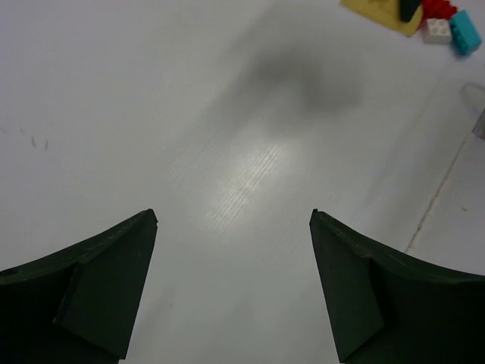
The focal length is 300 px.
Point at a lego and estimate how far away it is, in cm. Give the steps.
Position in the image: (467, 41)
Edge pixels: (453, 16), (472, 51)
Span in the image = sqrt((472 - 453)^2 + (51 - 16)^2) = 40 px
Actual span ≈ 6.7 cm
Depth = focal length * actual span / span in the image = 300 * 6.7 / 40 = 50.2 cm
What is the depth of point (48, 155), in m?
0.379
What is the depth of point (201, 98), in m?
0.423
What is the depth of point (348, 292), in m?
0.098
